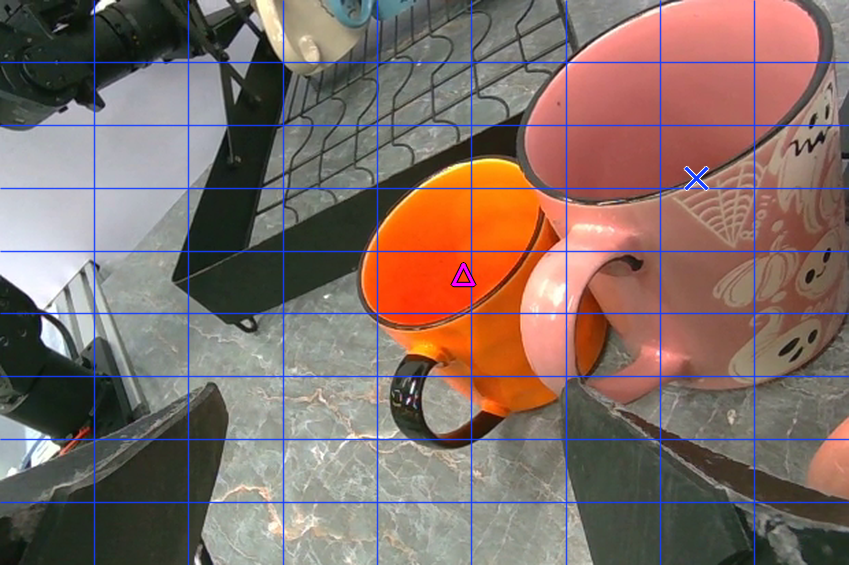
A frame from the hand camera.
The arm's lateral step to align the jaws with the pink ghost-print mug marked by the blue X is 77 mm to the right.
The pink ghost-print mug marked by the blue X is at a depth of 148 mm.
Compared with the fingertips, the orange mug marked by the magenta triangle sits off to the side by 34 mm to the right.
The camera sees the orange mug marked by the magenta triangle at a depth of 285 mm.
